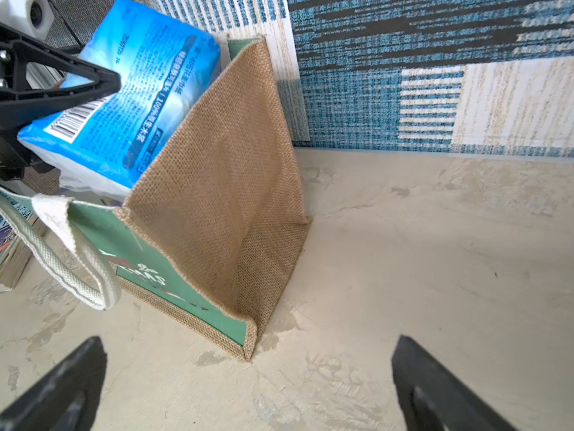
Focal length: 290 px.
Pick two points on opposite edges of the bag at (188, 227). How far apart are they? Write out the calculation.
Real size ~ 27.4 cm
Endpoints: (61, 283), (299, 179)
Size in the image = sqrt((299 - 61)**2 + (283 - 179)**2) = 260 px
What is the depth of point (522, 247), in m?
0.299
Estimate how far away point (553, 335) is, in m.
0.248
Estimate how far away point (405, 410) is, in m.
0.090
